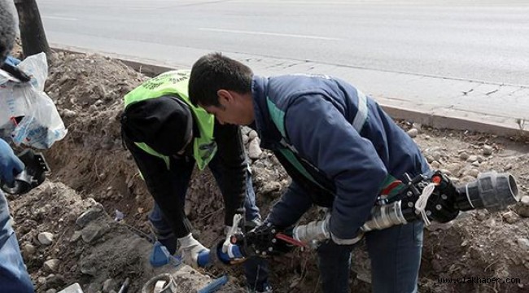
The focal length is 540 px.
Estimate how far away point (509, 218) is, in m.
3.127
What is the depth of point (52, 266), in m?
3.822
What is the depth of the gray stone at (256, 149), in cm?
417.2
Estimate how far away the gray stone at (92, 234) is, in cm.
396.9
